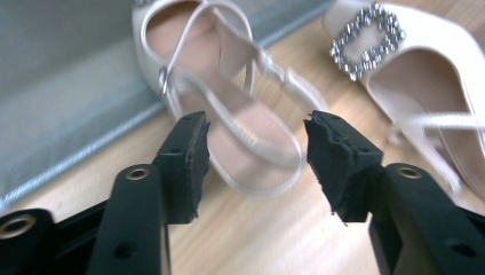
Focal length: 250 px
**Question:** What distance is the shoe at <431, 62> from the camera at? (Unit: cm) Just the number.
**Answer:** 20.9

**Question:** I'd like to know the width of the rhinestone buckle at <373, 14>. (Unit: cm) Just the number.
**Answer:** 4.1

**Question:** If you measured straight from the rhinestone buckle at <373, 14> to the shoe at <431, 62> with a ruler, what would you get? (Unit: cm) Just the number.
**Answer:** 6.8

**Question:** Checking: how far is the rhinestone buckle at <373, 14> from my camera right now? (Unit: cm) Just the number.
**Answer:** 19.3

